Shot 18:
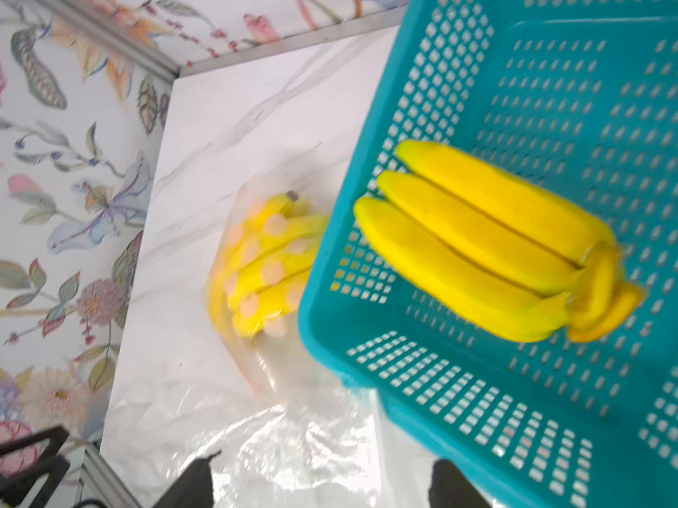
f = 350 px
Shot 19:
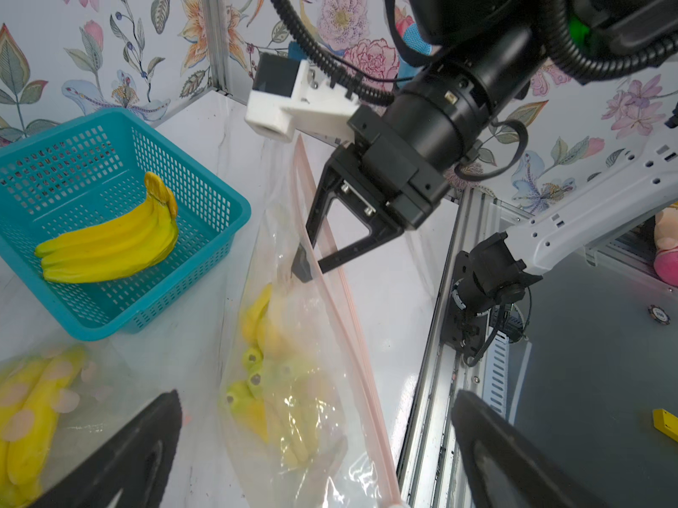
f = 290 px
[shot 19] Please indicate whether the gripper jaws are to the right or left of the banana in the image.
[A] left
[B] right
[B]
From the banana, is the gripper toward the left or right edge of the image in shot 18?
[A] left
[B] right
[A]
